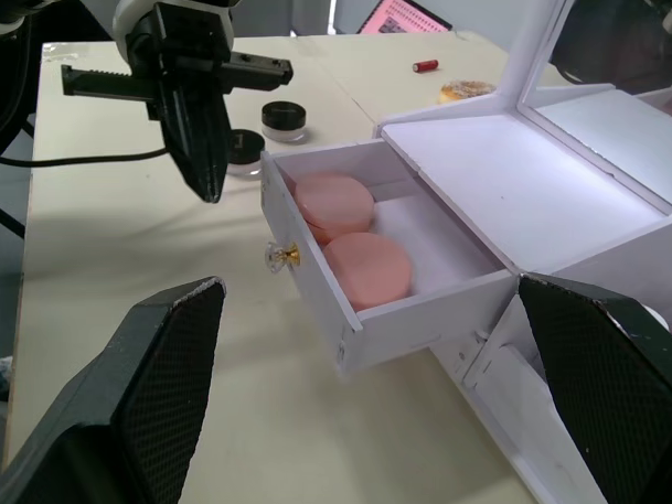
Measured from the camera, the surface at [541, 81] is 36cm away.
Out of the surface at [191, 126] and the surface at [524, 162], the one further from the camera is the surface at [524, 162].
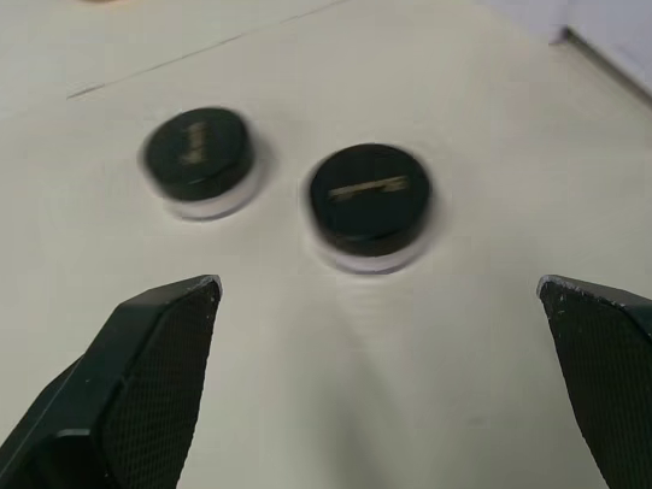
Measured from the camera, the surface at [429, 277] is 19cm away.
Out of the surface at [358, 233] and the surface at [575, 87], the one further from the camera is the surface at [575, 87].
